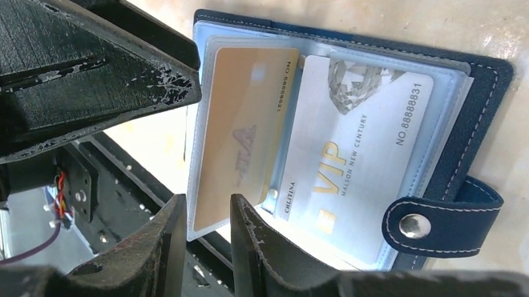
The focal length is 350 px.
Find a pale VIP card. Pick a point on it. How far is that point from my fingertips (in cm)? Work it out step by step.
Where the fingertips would meet: pixel (208, 200), depth ≈ 14.9 cm
Pale VIP card: pixel (362, 102), depth ≈ 14.4 cm
Forward = object depth − fingertip depth = 14.4 − 14.9 = -0.5 cm
Right of the fingertips ≈ 6.5 cm
Down from the fingertips ≈ -4.2 cm
Distance = √(forward² + right² + down²) = √((-0.5)² + 6.5² + (-4.2)²) = 7.8 cm
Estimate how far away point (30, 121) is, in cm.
12.6
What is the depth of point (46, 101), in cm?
12.3
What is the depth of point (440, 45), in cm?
12.9
